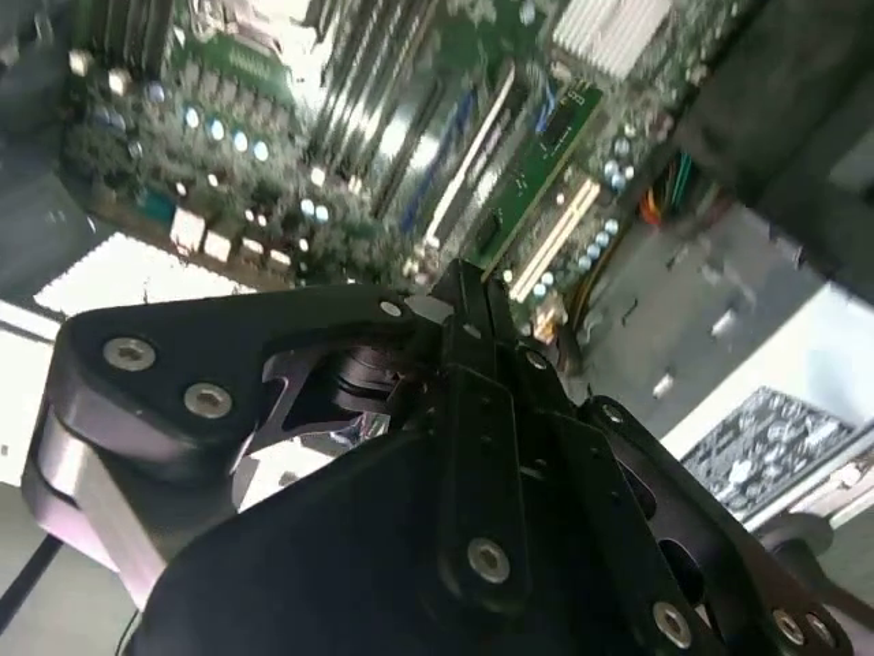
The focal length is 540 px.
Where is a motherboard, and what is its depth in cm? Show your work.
Pixel: (305, 142)
Opposite edges: (64, 161), (645, 161)
Size in pixels = 645 - 64 = 581 px
Physical size: about 34.5 cm
Distance from the camera = focal length * physical size / size in pixels = 540 * 34.5 / 581 = 32.1 cm
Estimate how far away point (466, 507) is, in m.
0.069
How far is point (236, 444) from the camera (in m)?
0.069
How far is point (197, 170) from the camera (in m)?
0.324
